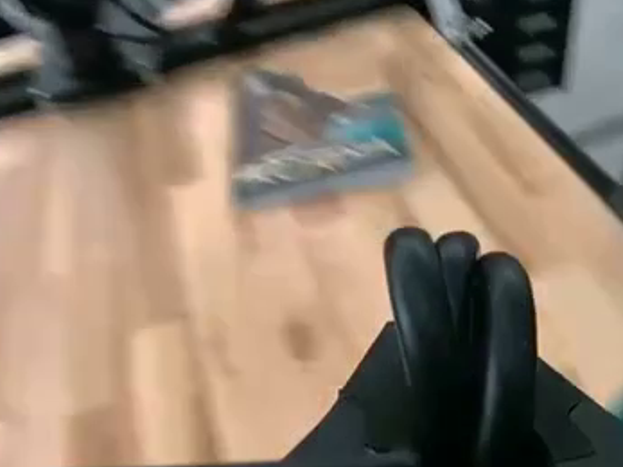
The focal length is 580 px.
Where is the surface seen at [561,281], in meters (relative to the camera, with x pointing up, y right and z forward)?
(-0.033, 0.172, 0.378)

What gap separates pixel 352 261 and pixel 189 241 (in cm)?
13.6

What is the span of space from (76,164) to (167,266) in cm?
18.4

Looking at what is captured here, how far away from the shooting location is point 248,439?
354 millimetres

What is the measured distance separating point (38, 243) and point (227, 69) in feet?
0.871

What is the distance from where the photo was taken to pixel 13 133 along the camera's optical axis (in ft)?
2.117

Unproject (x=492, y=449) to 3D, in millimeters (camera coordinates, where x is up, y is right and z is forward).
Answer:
(-27, 23, 69)

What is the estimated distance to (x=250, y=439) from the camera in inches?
13.92

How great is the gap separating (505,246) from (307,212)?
0.159 meters

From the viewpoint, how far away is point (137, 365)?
1.343 ft

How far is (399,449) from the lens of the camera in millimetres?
61

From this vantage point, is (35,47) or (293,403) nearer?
(293,403)

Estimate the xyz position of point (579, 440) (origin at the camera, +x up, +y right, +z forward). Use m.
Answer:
(-0.023, 0.030, 0.060)

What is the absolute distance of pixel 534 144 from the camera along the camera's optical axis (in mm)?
478

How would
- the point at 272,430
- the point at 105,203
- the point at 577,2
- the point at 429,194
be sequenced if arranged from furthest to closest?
the point at 577,2 → the point at 105,203 → the point at 429,194 → the point at 272,430

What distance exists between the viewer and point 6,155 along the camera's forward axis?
0.618 meters

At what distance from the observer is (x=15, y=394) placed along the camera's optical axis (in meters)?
0.415

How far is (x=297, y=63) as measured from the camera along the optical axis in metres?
0.632

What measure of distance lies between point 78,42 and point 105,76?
0.129 feet

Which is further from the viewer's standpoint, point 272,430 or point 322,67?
point 322,67

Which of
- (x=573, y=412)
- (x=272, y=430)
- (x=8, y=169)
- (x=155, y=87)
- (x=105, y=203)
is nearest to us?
(x=573, y=412)

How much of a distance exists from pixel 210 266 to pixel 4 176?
0.260m

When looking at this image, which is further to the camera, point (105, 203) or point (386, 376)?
point (105, 203)
